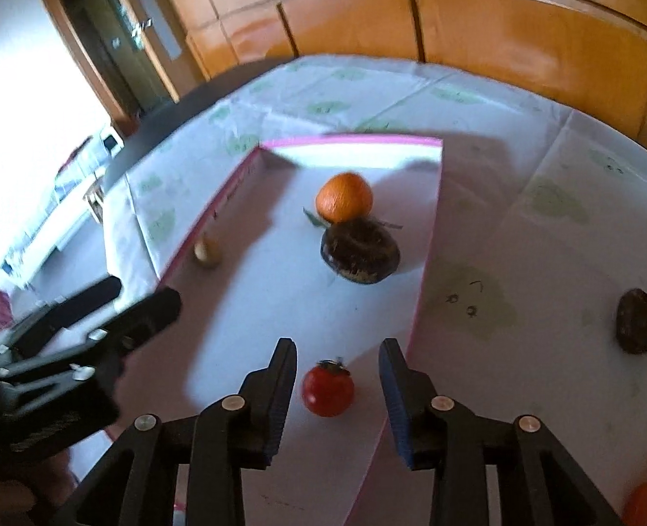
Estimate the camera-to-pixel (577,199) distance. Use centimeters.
About 17.8 centimeters

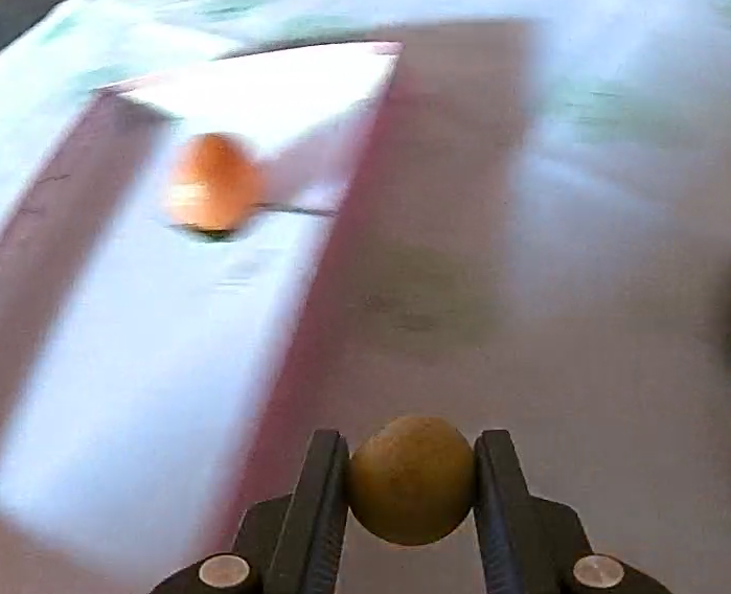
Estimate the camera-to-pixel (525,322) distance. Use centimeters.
About 21.0 centimeters

